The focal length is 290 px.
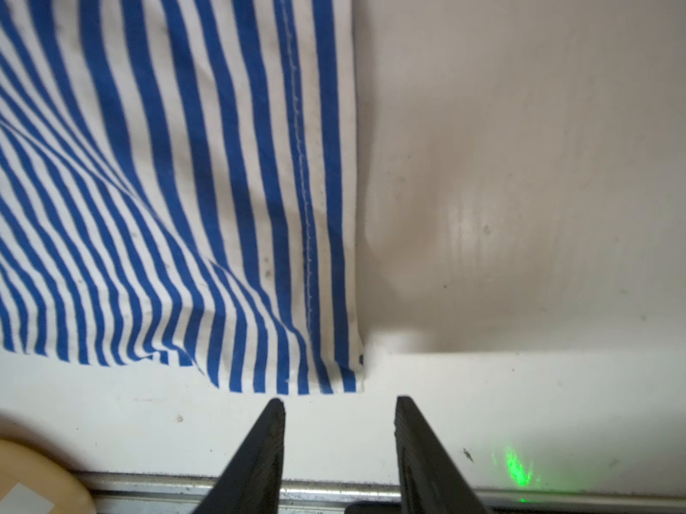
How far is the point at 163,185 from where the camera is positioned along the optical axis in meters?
0.081

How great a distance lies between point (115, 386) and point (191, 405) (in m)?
0.039

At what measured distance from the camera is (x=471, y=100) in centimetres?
7.3

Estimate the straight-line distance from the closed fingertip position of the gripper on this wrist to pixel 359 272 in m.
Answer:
0.044

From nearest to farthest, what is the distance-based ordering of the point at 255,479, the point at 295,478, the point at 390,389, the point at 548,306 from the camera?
the point at 255,479 → the point at 548,306 → the point at 390,389 → the point at 295,478

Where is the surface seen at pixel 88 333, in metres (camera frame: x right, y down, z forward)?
(-0.106, 0.030, 0.119)

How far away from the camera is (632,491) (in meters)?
0.135

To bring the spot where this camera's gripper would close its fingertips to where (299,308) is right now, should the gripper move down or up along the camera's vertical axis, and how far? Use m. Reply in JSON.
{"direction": "up", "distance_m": 0.031}

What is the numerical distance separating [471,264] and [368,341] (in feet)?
0.152

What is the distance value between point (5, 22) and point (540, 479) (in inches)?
9.39

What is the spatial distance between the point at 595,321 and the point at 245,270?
0.118 meters

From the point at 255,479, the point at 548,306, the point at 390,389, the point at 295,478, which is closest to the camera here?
the point at 255,479

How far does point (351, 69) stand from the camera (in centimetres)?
7.1

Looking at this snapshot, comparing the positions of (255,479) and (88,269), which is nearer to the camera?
(255,479)

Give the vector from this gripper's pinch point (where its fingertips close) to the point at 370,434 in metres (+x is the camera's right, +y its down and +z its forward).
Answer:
(0.015, 0.029, 0.041)

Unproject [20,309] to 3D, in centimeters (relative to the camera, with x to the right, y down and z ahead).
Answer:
(-13.5, 2.1, 11.9)

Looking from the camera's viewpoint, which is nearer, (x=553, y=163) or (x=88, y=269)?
(x=553, y=163)

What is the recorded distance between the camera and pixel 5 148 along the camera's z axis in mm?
83

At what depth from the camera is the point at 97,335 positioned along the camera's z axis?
0.119 metres

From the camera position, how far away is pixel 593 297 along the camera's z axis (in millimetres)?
94

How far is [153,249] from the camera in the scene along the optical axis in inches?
3.89

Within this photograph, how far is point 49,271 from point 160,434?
99mm

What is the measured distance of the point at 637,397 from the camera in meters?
0.109

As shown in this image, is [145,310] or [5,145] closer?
[5,145]

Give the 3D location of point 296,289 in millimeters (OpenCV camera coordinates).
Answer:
(-16, 10, 100)

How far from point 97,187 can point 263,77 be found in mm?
62

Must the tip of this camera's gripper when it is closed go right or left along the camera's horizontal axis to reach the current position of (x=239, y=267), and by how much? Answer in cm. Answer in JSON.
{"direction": "left", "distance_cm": 3.3}
